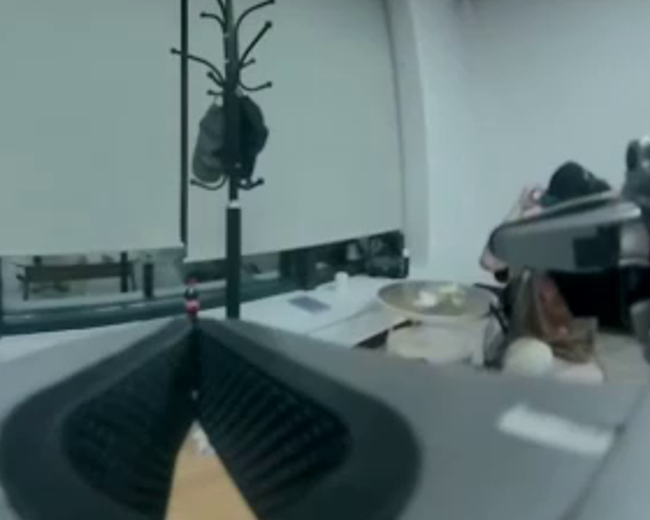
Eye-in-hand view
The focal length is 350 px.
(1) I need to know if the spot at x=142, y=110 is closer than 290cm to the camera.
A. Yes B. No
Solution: A
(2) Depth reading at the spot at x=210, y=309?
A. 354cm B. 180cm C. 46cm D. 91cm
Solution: B
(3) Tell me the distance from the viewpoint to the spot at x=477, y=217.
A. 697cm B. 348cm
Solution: B
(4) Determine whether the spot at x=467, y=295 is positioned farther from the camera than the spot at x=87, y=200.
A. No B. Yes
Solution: B
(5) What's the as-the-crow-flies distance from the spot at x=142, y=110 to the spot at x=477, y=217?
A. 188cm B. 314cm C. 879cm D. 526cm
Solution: B
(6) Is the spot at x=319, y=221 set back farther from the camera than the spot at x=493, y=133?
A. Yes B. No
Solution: B
